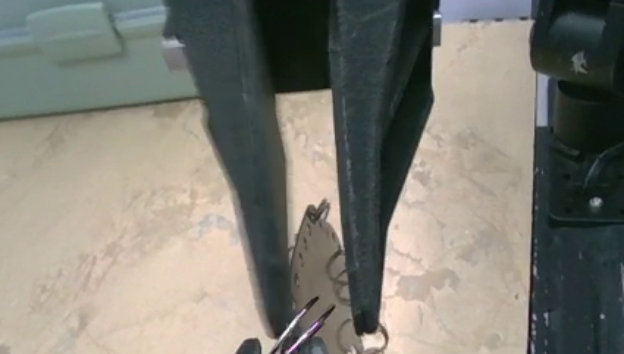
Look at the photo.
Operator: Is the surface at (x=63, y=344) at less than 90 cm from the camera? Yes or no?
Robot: Yes
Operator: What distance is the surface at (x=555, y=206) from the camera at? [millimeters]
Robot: About 499 mm
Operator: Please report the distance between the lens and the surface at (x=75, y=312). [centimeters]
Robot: About 52.5 cm
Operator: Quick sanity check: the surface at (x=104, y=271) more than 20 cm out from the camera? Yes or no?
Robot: Yes
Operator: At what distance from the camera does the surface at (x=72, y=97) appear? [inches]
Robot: About 29.7 in
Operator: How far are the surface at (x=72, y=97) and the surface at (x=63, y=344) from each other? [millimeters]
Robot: About 350 mm
